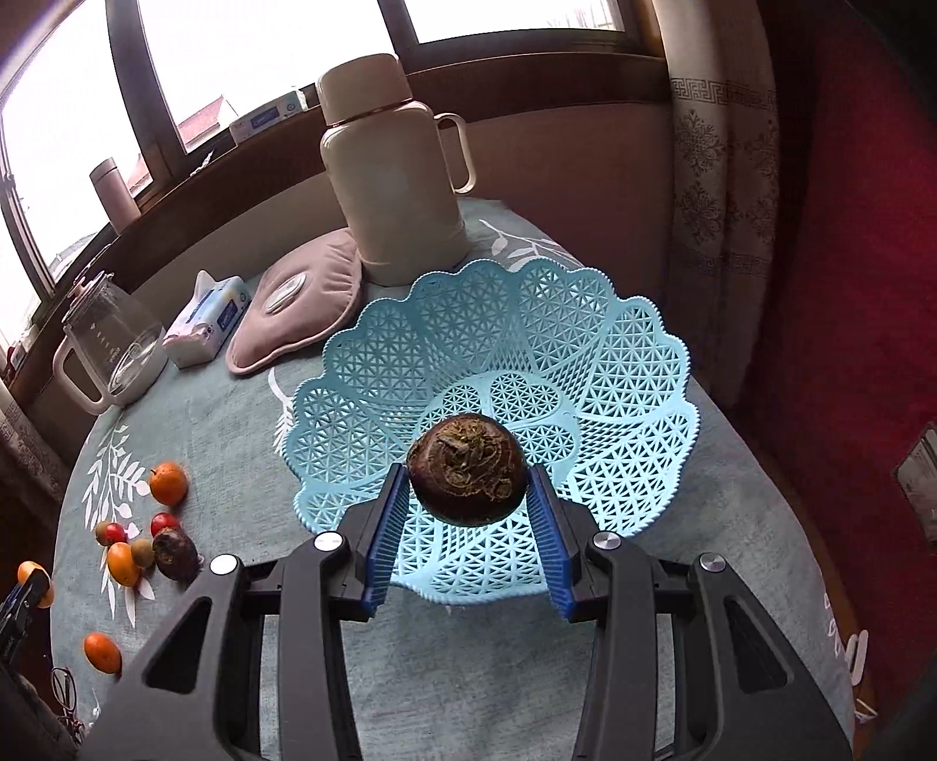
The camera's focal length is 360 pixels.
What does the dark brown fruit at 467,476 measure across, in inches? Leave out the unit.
1.4
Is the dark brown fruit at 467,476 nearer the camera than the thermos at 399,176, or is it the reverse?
dark brown fruit
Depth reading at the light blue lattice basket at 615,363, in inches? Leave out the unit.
7.8
